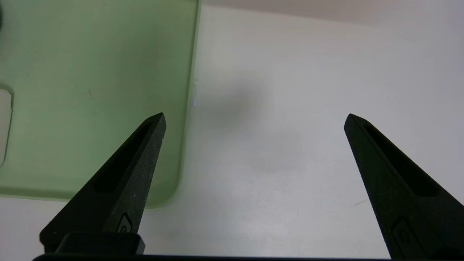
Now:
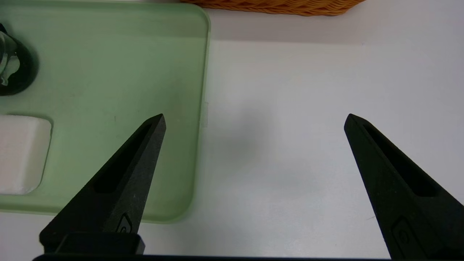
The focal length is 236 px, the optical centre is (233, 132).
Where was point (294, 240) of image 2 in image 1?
[280, 225]
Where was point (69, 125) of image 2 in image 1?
[34, 97]
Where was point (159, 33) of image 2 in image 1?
out of view
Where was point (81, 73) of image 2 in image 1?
[45, 34]
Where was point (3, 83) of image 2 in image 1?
out of view
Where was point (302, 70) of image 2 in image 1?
[300, 49]
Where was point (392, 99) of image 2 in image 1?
[388, 87]
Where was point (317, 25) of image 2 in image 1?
out of view
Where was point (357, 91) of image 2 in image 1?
[354, 77]
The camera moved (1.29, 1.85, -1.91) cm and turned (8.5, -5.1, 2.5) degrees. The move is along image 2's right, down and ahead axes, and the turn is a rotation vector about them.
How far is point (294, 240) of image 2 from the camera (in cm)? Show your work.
Match in image 1: (280, 225)
Lens distortion: small
With the camera's turn undone = (280, 225) rotated by (-8.5, 5.1, -2.5) degrees = (312, 268)
Disparity in y = 268 - 240 = 28 px
Pixels from centre = 268 - 132 = 136 px
Depth = (focal length * move down - pixels from centre * move ahead) / disparity = (236 * 1.85 - 136 * (-1.91)) / 28 = (436.6 - (-259.76)) / 28 = 696.36 / 28 = 24.9 cm
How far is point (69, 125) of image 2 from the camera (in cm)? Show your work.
Match in image 1: (34, 97)
Lens distortion: small
With the camera's turn undone = (34, 97) rotated by (-8.5, 5.1, -2.5) degrees = (68, 141)
Disparity in y = 141 - 125 = 16 px
Pixels from centre = 141 - 132 = 9 px
Depth = (focal length * move down - pixels from centre * move ahead) / disparity = (236 * 1.85 - 9 * (-1.91)) / 16 = (436.6 - (-17.19)) / 16 = 453.79 / 16 = 28.4 cm
